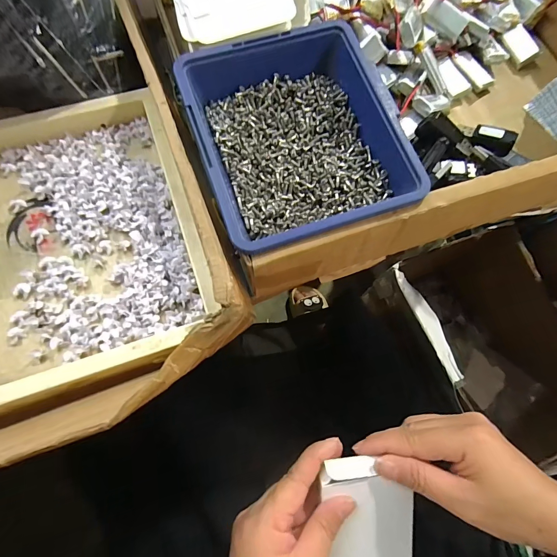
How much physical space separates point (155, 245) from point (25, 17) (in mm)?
154

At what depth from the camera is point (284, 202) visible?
8.93 inches

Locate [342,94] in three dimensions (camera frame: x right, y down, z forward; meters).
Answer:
(0.045, -0.130, 0.239)

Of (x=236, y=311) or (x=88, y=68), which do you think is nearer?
(x=236, y=311)

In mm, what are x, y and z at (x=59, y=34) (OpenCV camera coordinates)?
(-142, -158, 219)

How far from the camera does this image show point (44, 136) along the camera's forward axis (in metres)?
0.252

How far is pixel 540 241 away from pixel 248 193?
2.489 ft

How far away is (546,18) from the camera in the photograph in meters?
0.314

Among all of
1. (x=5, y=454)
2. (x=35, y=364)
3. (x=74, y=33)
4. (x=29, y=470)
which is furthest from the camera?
(x=29, y=470)

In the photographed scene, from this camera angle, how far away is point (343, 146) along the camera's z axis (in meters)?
0.237

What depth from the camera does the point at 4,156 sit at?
24.6 centimetres

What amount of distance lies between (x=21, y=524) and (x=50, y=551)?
4.18 inches

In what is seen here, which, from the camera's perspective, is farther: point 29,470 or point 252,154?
point 29,470

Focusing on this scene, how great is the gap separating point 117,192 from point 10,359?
12.6 cm

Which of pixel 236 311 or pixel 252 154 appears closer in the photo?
pixel 236 311

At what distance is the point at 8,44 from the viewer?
8.31 inches

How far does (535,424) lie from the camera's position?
623 millimetres

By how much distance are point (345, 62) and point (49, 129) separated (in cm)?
22.0

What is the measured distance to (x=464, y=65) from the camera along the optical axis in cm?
29.3

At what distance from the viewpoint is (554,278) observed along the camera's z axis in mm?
698

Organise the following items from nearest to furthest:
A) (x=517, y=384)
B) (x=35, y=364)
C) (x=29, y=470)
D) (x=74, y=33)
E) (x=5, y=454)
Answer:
(x=5, y=454), (x=35, y=364), (x=74, y=33), (x=517, y=384), (x=29, y=470)

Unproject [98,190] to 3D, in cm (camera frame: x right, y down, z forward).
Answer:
(-12.8, -6.3, 24.2)

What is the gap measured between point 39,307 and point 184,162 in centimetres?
13.1
